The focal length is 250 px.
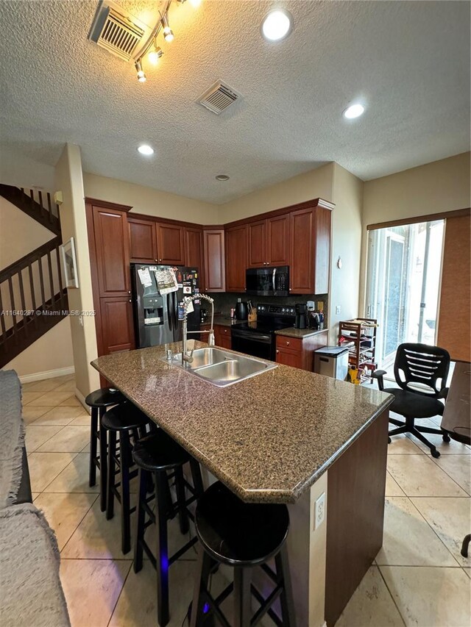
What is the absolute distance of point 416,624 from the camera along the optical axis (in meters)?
1.16

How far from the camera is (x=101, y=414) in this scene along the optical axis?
1.90m

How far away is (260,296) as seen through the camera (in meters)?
4.46

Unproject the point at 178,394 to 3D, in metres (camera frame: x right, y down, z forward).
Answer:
(-0.31, 0.44, 1.38)

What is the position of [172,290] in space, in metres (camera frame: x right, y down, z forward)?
(-0.85, -0.31, 3.44)

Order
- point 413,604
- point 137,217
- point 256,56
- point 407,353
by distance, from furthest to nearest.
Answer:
point 137,217 → point 407,353 → point 256,56 → point 413,604

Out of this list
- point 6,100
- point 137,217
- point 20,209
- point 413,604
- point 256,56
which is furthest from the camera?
point 20,209

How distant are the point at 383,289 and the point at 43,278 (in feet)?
19.5

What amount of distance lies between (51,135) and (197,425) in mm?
3156

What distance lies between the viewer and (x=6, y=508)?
0.96 meters

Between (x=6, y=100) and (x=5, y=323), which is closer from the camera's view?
(x=6, y=100)

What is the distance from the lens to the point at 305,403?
4.16 feet

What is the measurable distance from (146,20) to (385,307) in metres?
4.52

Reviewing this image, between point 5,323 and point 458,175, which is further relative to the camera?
point 5,323

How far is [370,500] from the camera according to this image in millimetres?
1310

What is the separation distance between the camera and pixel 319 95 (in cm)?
205

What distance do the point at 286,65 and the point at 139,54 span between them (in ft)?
3.21

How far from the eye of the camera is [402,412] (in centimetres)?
233

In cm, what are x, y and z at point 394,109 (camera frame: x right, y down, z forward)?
(139, -179, 223)

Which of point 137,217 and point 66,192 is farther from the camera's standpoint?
point 137,217

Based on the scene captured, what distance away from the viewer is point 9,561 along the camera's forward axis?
0.78 m

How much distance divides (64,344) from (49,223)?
7.29ft

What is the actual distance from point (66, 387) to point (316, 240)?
4.23 m
